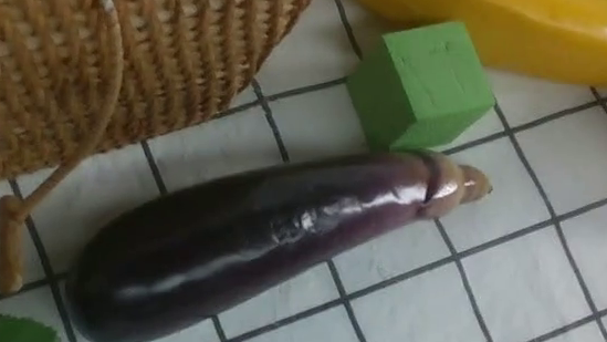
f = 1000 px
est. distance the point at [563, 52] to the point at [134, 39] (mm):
200
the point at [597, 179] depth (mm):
421
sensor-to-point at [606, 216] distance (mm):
414
